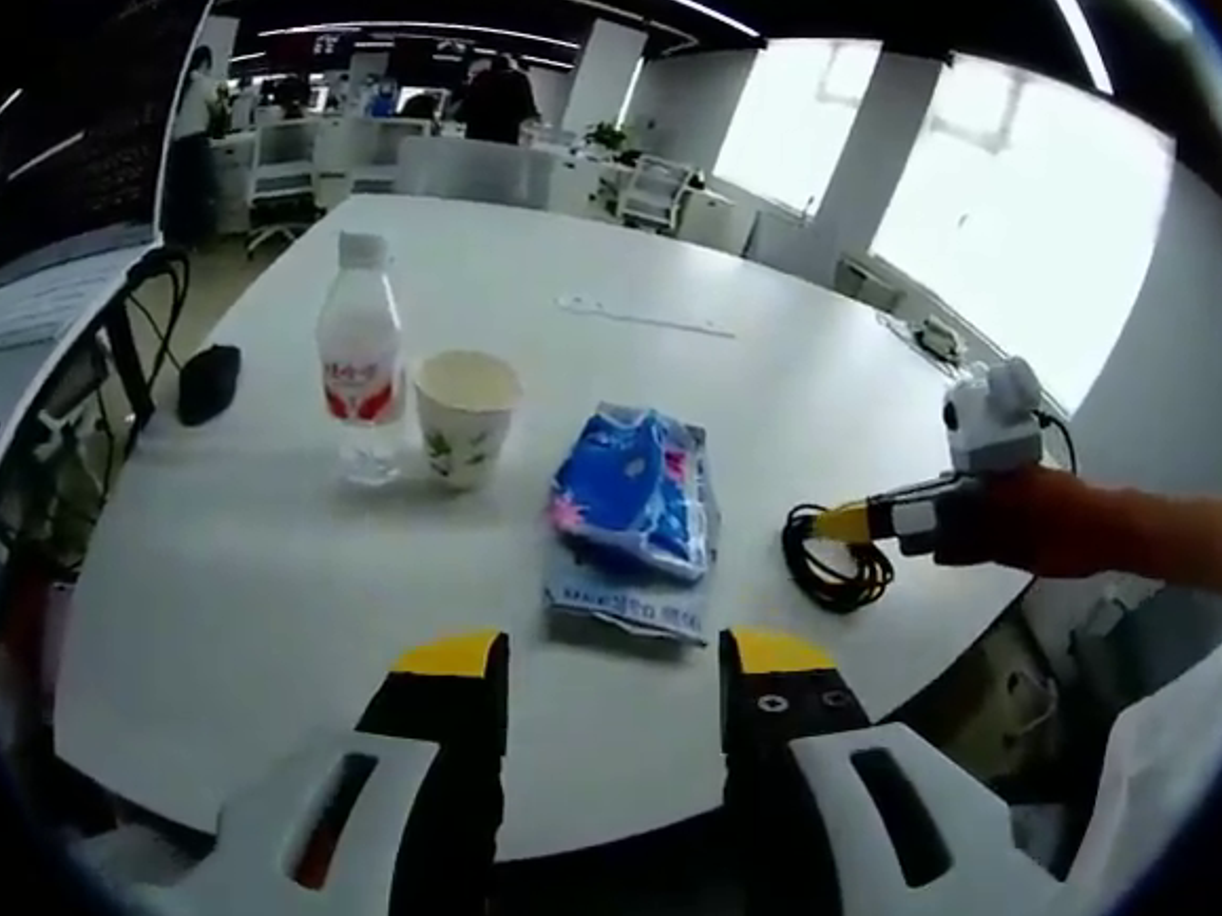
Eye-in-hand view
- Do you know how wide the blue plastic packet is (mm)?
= 114
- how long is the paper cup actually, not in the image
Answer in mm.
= 94
